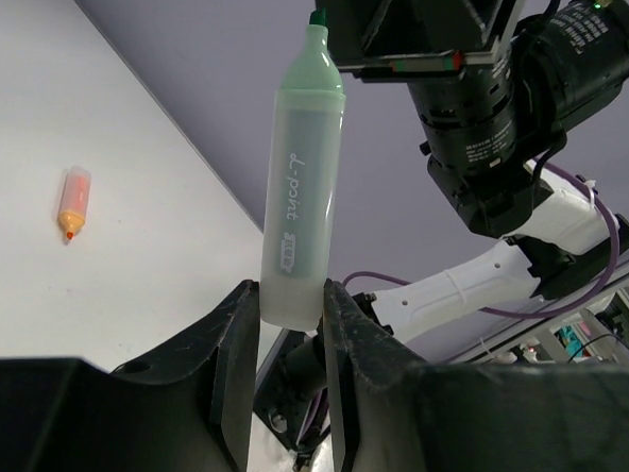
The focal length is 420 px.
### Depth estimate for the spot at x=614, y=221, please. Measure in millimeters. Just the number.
401

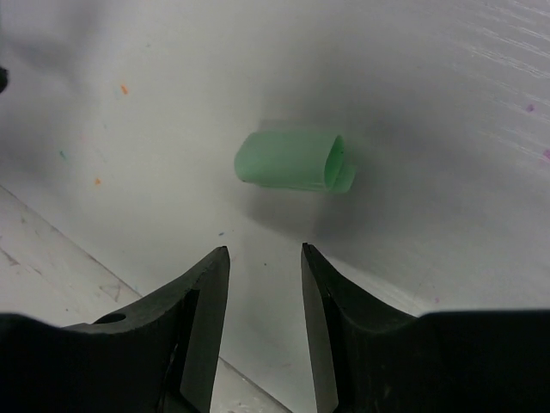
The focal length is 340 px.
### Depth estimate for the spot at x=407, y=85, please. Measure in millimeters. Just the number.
110

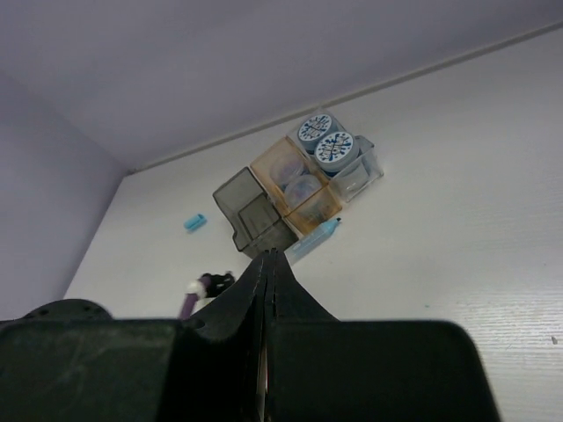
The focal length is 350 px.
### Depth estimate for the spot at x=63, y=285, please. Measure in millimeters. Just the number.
829

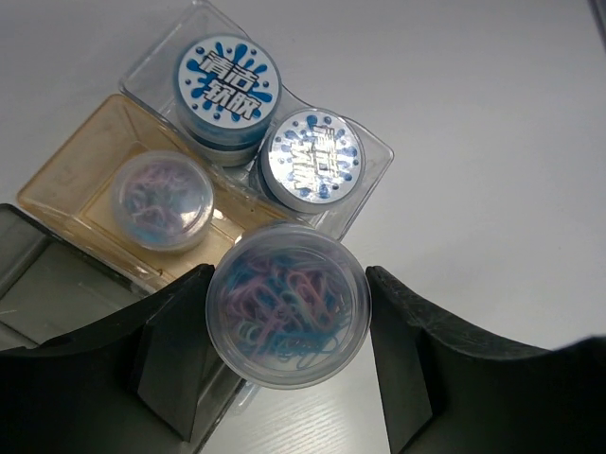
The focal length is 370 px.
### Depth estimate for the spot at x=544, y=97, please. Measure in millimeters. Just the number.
381

